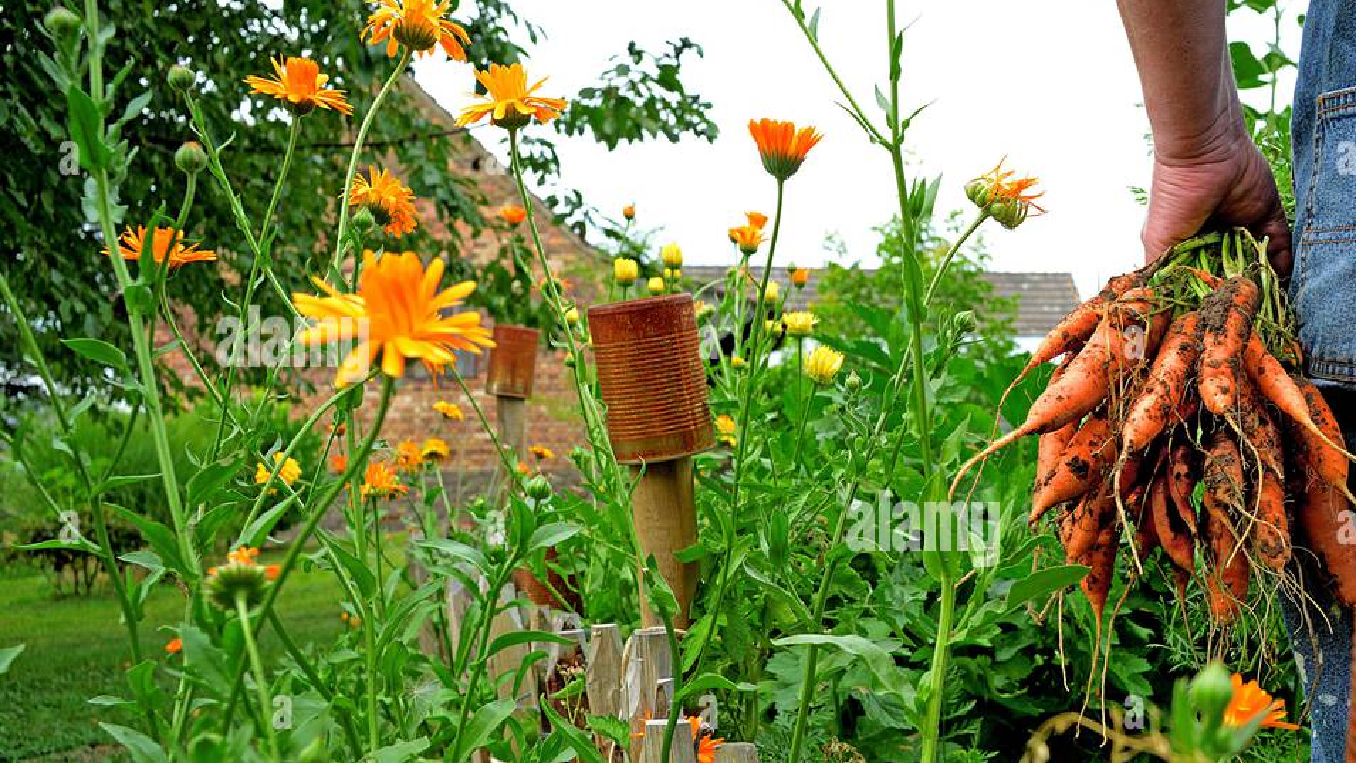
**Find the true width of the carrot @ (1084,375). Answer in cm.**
roughly 2.3 centimetres

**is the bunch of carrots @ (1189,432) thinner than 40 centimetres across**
yep

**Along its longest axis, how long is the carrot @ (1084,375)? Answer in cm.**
roughly 12.7 centimetres

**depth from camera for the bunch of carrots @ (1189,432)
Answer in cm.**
roughly 89.9 centimetres

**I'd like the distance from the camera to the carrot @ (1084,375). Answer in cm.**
roughly 90.9 centimetres

